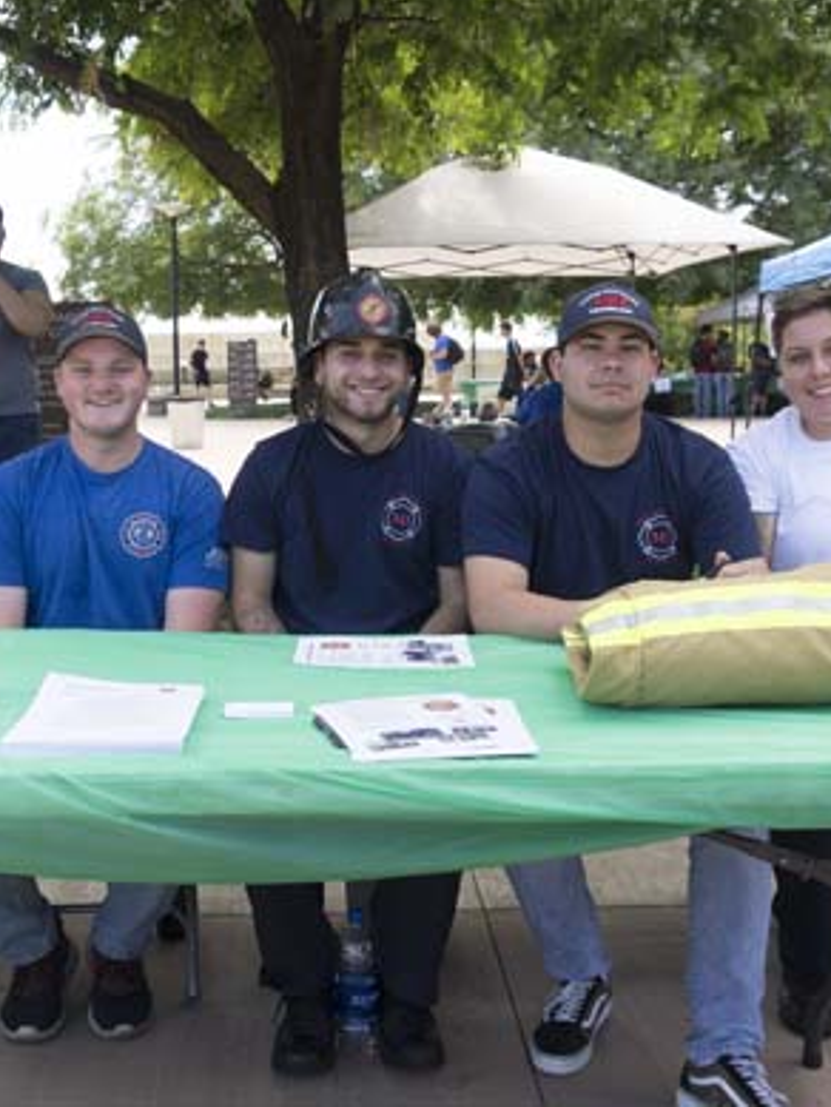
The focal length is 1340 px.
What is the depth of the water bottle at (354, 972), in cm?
291.6
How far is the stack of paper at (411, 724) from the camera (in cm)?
209.0
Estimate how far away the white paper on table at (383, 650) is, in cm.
266.4
